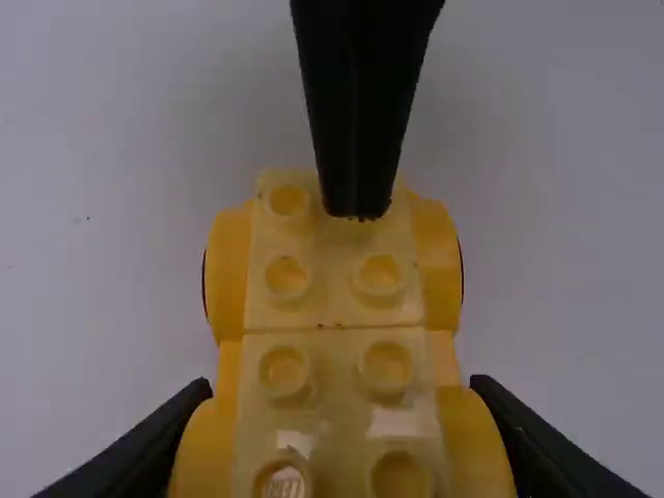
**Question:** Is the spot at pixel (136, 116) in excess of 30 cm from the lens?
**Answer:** no

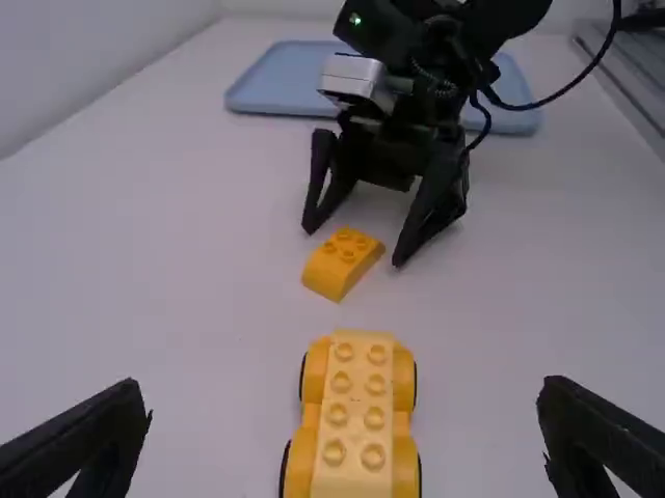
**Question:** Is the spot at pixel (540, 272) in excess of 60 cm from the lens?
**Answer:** no

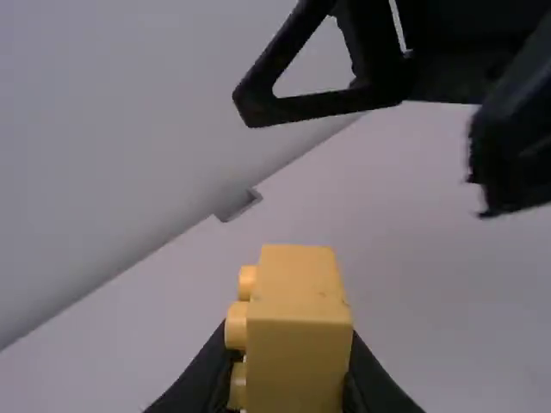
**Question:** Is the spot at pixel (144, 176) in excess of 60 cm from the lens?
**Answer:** no

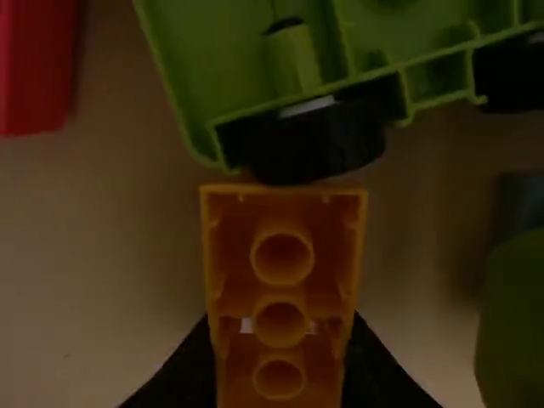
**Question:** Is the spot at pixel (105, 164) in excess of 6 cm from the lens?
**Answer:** yes

